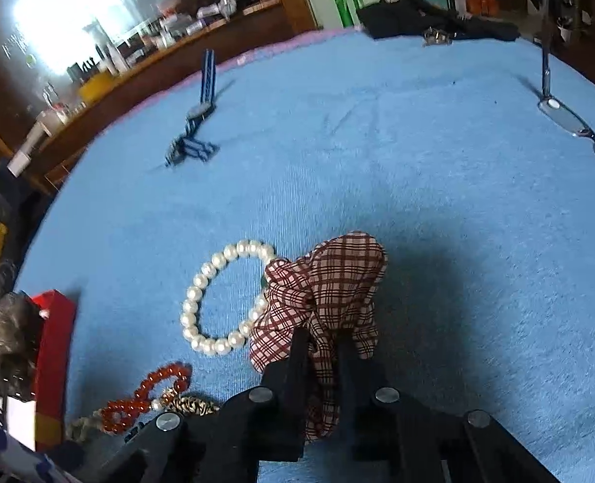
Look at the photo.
The scene depth at the spot at pixel (236, 145) is 0.283 meters.
Along the camera's viewing axis, the spot at pixel (484, 330) is 0.116 meters out.
In the comparison between the spot at pixel (490, 342) and the spot at pixel (342, 114), the closer to the camera is the spot at pixel (490, 342).
Depth comparison of the spot at pixel (296, 216) and the spot at pixel (202, 163): the farther is the spot at pixel (202, 163).
